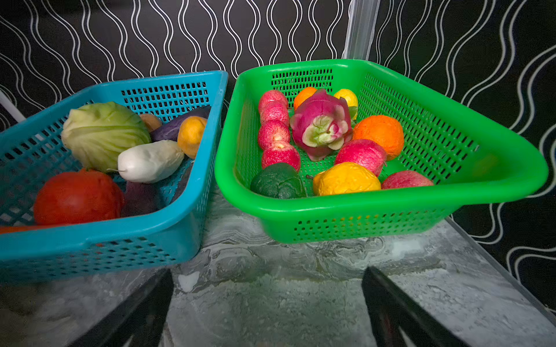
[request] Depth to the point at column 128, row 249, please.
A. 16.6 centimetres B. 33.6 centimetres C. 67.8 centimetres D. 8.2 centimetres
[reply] A. 16.6 centimetres
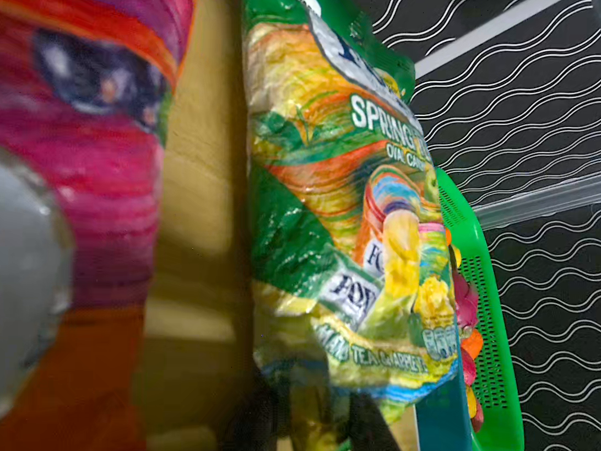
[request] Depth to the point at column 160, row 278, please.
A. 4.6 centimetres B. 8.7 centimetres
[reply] B. 8.7 centimetres
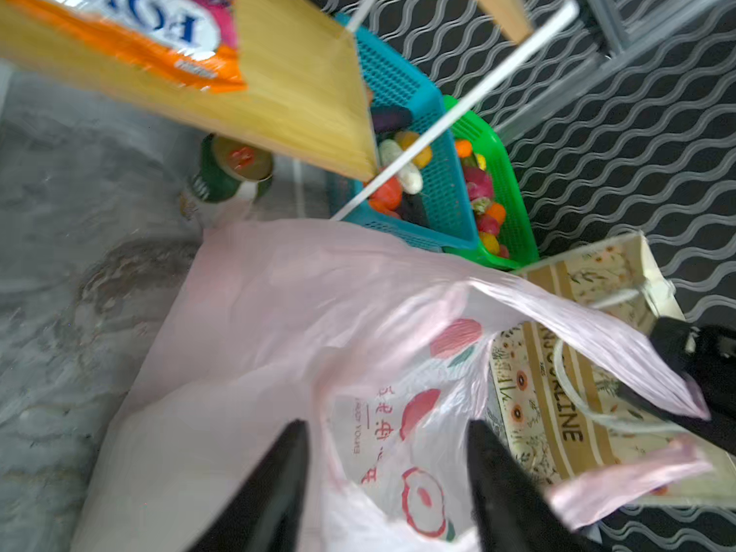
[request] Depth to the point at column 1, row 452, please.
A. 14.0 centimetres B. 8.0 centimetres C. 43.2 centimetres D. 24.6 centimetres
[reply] D. 24.6 centimetres
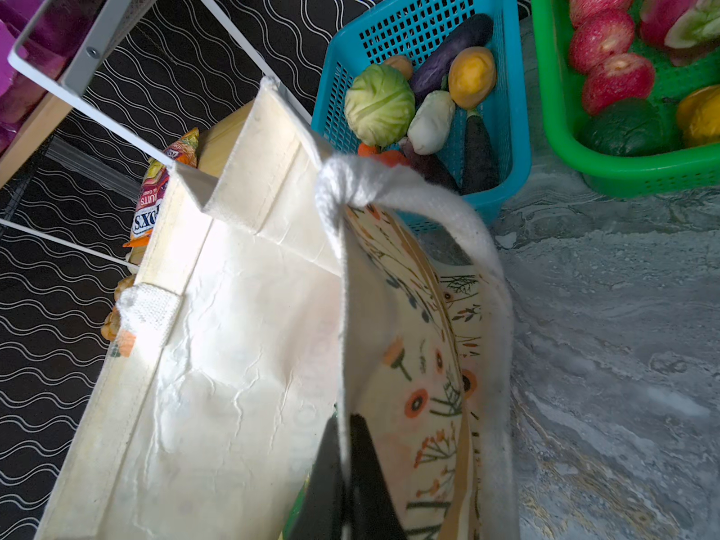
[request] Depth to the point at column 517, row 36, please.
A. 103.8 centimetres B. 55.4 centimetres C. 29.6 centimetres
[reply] C. 29.6 centimetres
